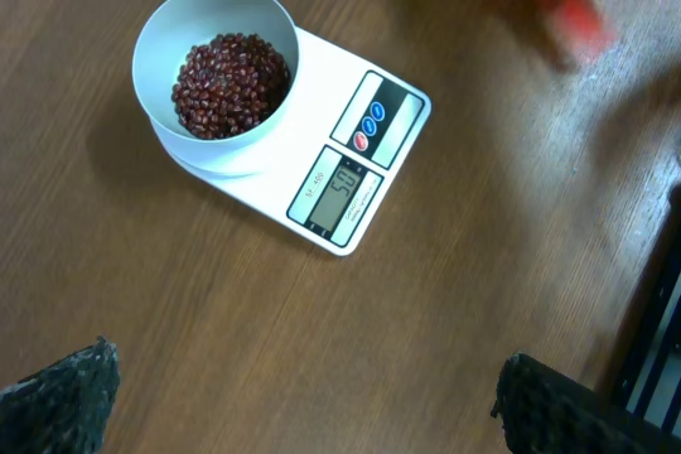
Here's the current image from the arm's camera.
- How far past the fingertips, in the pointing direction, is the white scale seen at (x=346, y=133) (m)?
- About 0.266 m along the axis.
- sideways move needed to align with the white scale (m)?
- Best guess: 0.026 m right.
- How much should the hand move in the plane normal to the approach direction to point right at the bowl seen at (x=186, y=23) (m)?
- You'd move 0.098 m left and 0.076 m up.
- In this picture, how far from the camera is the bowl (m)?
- Approximately 0.311 m.
